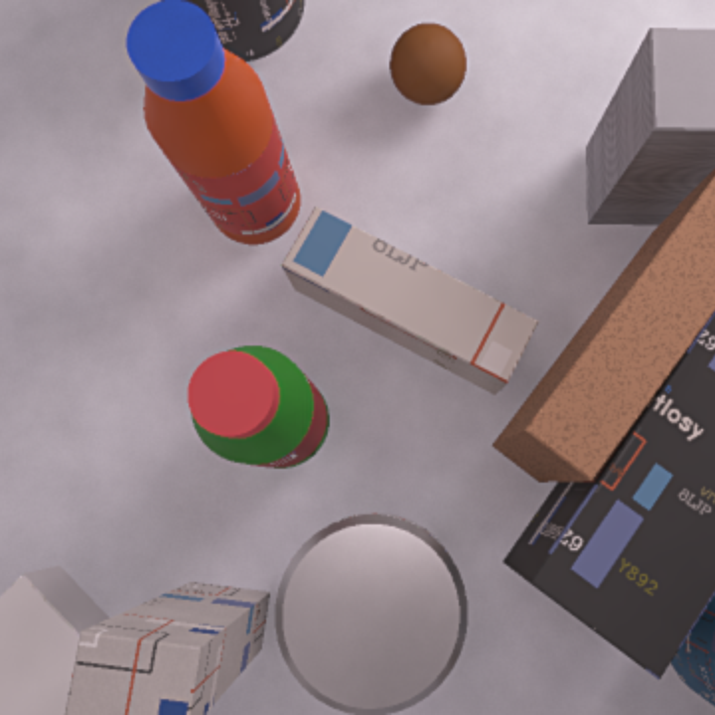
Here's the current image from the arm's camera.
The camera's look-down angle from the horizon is 80°.
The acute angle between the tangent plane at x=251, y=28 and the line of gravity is 0°.
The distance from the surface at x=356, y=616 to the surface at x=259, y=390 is 12.3cm.
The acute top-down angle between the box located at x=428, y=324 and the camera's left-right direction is 29°.
